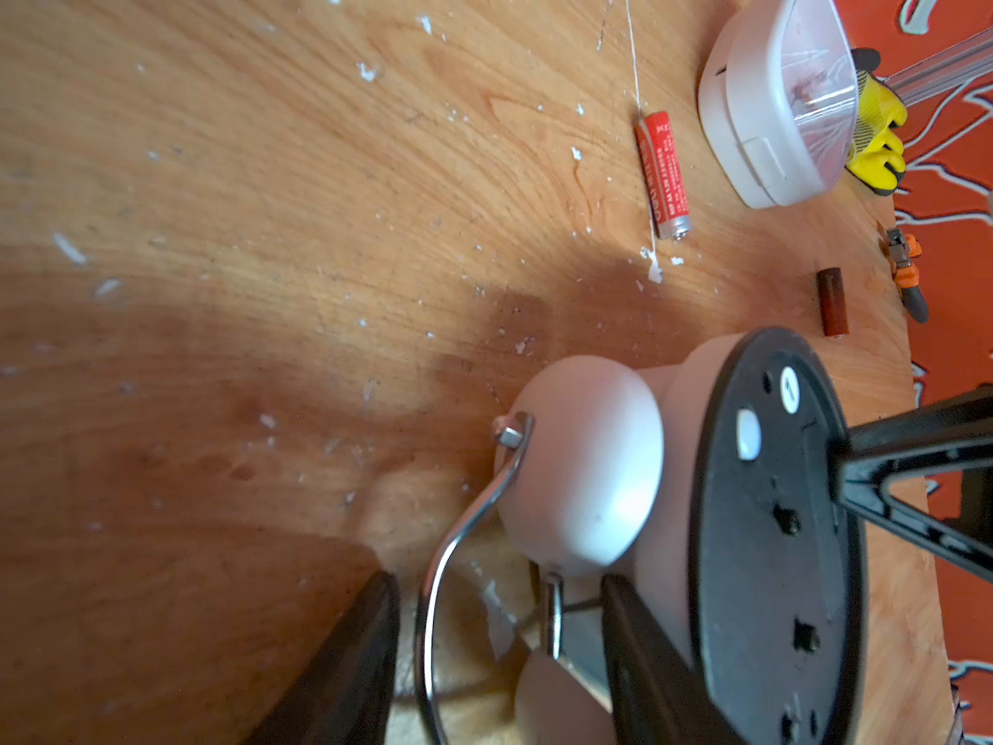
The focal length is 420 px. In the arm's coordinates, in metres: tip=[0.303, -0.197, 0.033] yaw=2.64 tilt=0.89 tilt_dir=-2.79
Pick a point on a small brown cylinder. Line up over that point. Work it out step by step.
Small brown cylinder: at (832, 303)
Going straight down, the gripper lands at: (459, 575)
Error right in the image ≈ 0.315 m
Error up in the image ≈ 0.122 m
Image right, in the arm's axes = (cos(yaw), sin(yaw)) = (cos(2.64), sin(2.64)) = (-0.877, 0.481)
Image up, in the arm's axes = (-sin(yaw), cos(yaw)) = (-0.481, -0.877)
Move = error right × image right + error up × image up = 0.315 × (-0.877, 0.481) + 0.122 × (-0.481, -0.877) = (-0.335, 0.045) m
Goal = tip + move = (0.303, -0.197) + (-0.335, 0.045) = (-0.032, -0.152) m
Distance to move = √((-0.335)² + 0.045²) = 0.338 m
Lined up before the move (within 0.02 m)? 0.338 ≥ 0.02, so no
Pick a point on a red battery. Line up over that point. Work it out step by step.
Red battery: at (654, 133)
Going straight down, the gripper lands at: (459, 575)
Error right in the image ≈ 0.084 m
Error up in the image ≈ 0.150 m
Image right, in the arm's axes = (cos(yaw), sin(yaw)) = (cos(2.64), sin(2.64)) = (-0.877, 0.481)
Image up, in the arm's axes = (-sin(yaw), cos(yaw)) = (-0.481, -0.877)
Move = error right × image right + error up × image up = 0.084 × (-0.877, 0.481) + 0.150 × (-0.481, -0.877) = (-0.146, -0.091) m
Goal = tip + move = (0.303, -0.197) + (-0.146, -0.091) = (0.157, -0.288) m
Distance to move = √((-0.146)² + (-0.091)²) = 0.172 m
Lined up before the move (within 0.02 m)? 0.172 ≥ 0.02, so no
